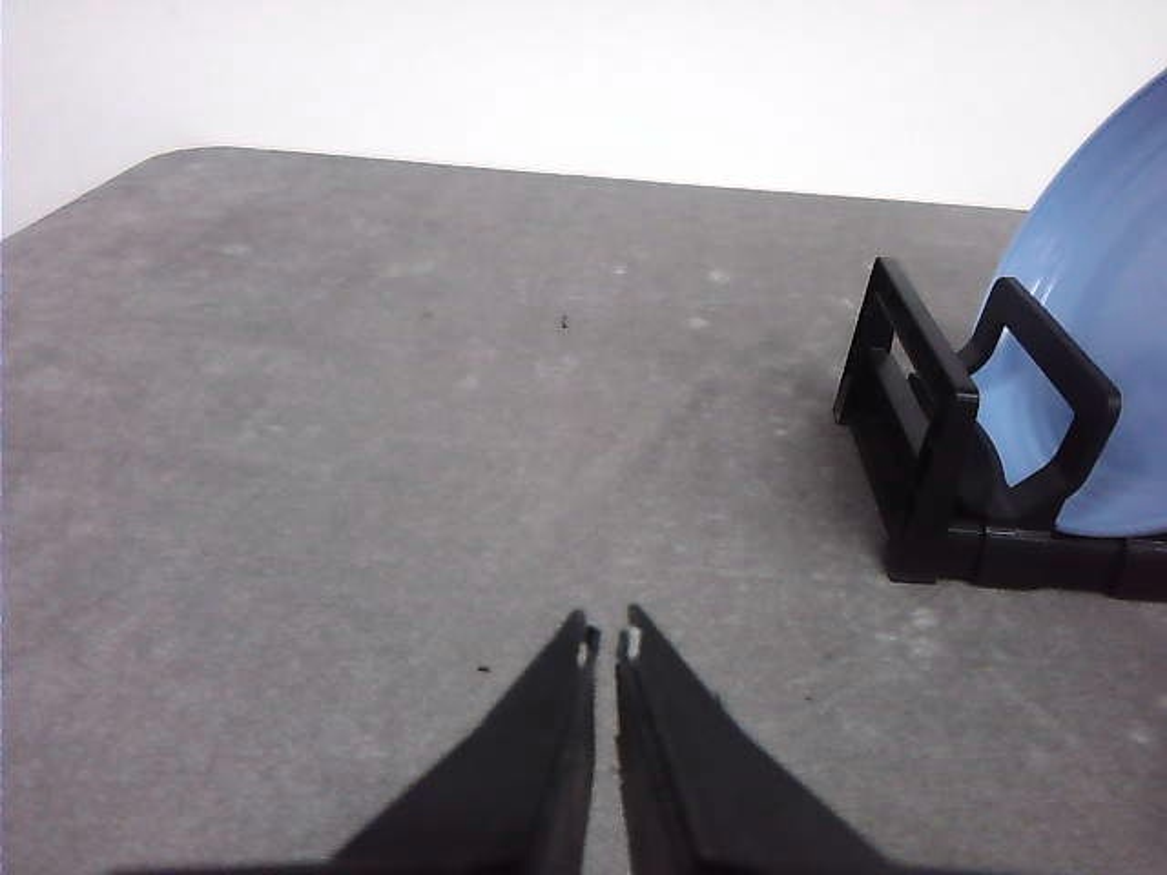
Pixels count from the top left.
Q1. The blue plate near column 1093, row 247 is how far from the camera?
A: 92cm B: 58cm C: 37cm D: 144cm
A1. C: 37cm

